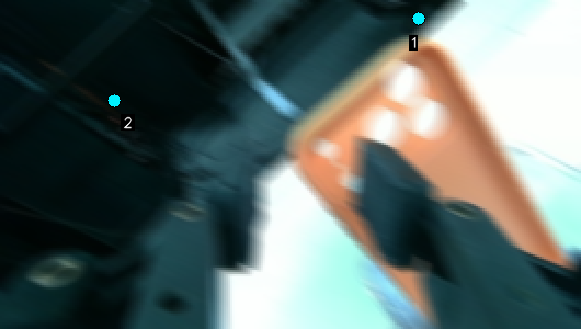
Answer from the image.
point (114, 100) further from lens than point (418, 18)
Yes
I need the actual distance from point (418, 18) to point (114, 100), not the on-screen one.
About 1515 mm
